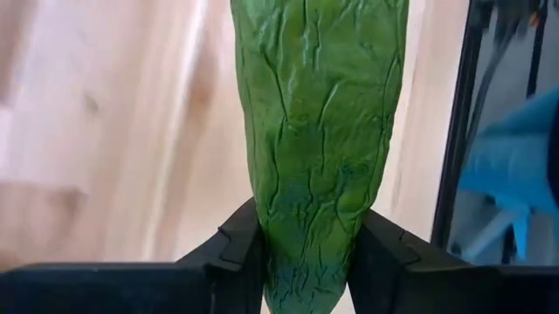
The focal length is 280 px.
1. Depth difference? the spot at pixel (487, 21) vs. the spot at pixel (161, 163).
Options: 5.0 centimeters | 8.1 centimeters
8.1 centimeters
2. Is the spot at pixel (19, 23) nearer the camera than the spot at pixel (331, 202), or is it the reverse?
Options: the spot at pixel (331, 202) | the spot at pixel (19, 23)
the spot at pixel (331, 202)
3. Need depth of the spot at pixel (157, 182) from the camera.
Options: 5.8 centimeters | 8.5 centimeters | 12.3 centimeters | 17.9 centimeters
17.9 centimeters
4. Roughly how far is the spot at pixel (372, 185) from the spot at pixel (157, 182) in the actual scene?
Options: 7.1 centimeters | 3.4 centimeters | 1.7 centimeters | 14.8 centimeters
14.8 centimeters
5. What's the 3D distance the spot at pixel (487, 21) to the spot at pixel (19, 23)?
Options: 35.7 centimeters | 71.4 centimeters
35.7 centimeters
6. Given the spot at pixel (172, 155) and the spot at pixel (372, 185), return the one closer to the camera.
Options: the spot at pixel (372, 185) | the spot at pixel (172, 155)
the spot at pixel (372, 185)
